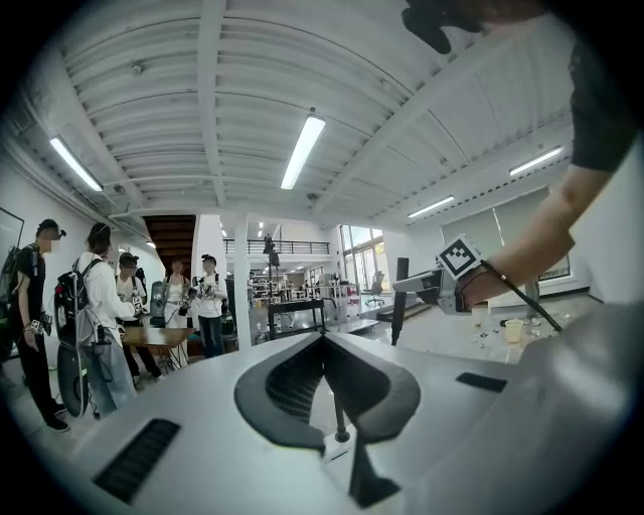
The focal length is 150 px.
**Question:** Compare the depth of point (197, 216) and point (214, 150). Which is farther?
**Answer:** Of point (197, 216) and point (214, 150), the one sitting further away is point (197, 216).

**Question:** Of point (224, 204) and point (407, 153), which sits deeper in the scene?
**Answer:** Of point (224, 204) and point (407, 153), the more distant from the viewpoint is point (224, 204).

**Question:** Point (332, 179) is how far from the camera?
**Answer:** Point (332, 179) is at a depth of 2.49 meters.

**Question:** What is the direct line distance between point (332, 179) and point (407, 153)?
**Answer:** The segment joining point (332, 179) and point (407, 153) has a length of 1.28 meters.

**Question:** Can you tell how far point (422, 153) is from the camera?
**Answer:** The scene depth at point (422, 153) is 1.80 meters.

